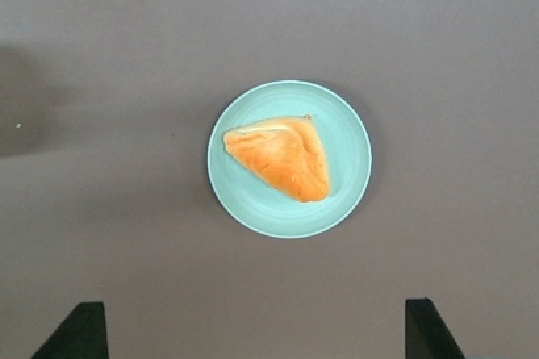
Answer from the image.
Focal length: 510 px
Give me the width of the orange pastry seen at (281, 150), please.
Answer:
9.2cm
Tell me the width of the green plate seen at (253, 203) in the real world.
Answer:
20.0cm
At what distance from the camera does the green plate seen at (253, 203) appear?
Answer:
64.0cm
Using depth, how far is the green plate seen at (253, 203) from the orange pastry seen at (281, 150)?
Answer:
9.1cm
